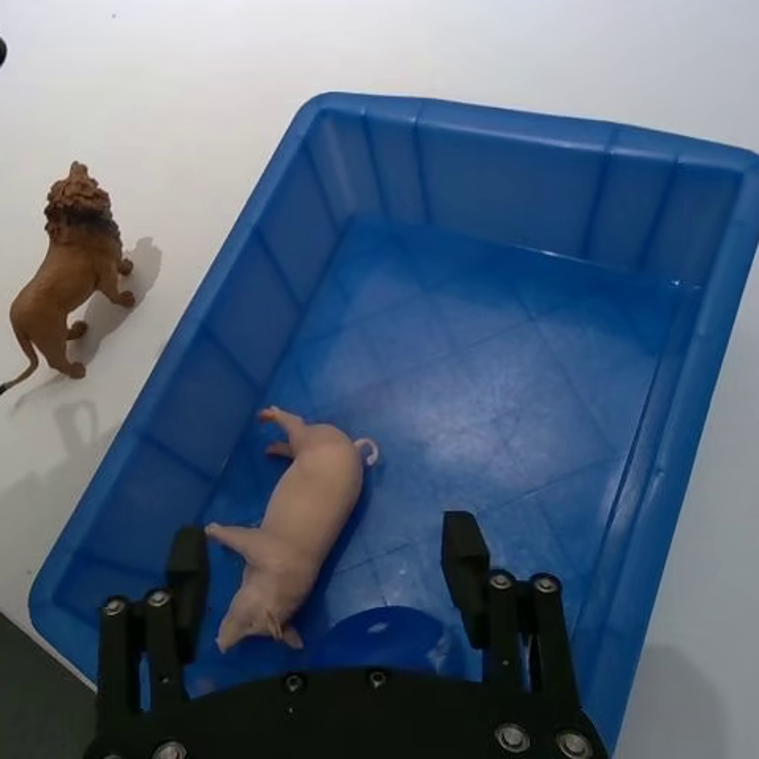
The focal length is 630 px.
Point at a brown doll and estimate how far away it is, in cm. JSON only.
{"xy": [65, 285], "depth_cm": 30.8}
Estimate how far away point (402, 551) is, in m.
0.255
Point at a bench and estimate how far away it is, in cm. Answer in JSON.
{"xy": [280, 46], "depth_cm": 40.2}
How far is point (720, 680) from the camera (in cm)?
21.2
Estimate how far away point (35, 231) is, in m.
0.396
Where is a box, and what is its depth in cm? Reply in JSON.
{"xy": [514, 116], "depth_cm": 23.8}
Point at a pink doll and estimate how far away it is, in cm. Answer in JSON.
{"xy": [293, 528], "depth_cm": 24.2}
